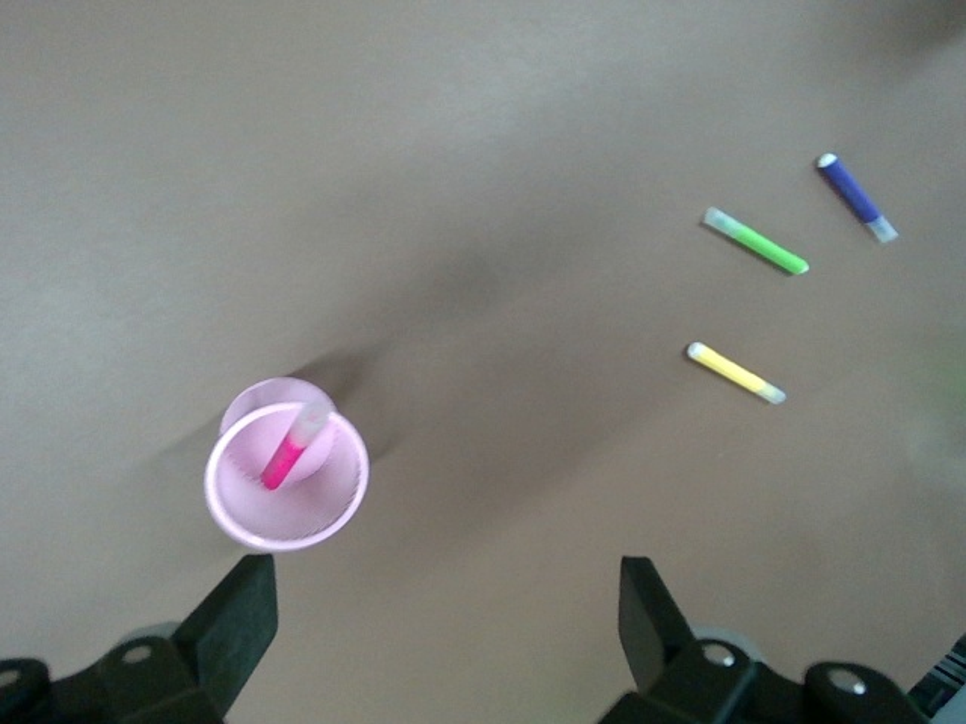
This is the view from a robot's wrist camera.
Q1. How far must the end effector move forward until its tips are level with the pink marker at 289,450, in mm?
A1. 190 mm

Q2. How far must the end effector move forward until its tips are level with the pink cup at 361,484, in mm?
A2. 191 mm

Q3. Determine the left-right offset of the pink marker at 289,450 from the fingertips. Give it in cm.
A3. left 11.0 cm

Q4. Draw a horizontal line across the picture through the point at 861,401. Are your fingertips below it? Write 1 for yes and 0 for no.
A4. 1

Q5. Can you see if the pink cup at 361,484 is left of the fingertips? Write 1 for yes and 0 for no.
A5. 1

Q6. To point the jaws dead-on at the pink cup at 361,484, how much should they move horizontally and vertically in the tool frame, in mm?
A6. left 67 mm, down 26 mm

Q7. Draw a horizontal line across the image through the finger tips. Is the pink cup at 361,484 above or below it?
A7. above

